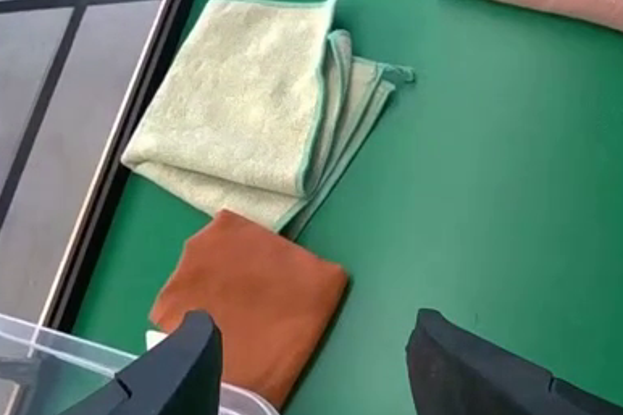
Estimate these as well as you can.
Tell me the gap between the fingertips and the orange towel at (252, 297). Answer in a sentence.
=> The gap between the jaw tips and the orange towel is about 27.7 cm.
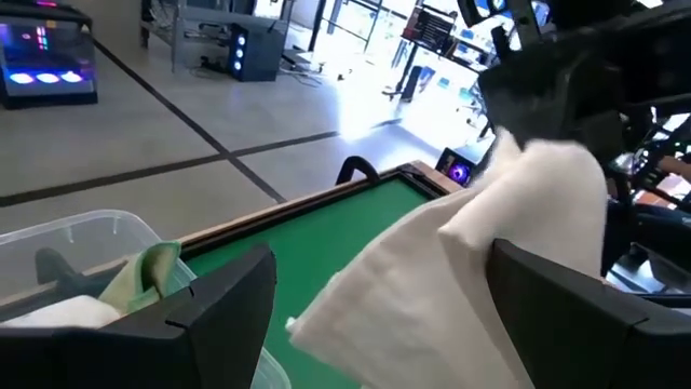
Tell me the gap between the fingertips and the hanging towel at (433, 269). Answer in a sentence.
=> The gap between the jaw tips and the hanging towel at (433, 269) is about 2.1 cm.
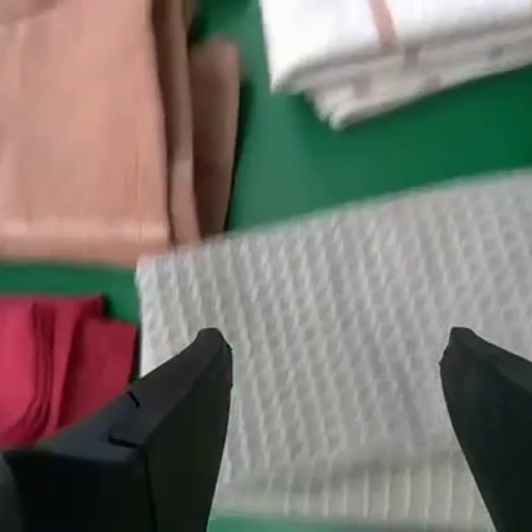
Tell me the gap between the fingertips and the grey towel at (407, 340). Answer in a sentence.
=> The gap between the jaw tips and the grey towel at (407, 340) is about 8.5 cm.
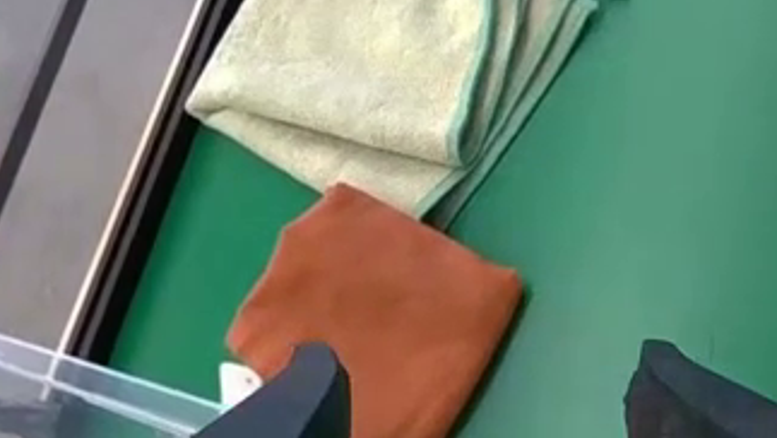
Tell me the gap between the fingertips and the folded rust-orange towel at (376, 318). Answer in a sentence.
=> The gap between the jaw tips and the folded rust-orange towel at (376, 318) is about 27.7 cm.
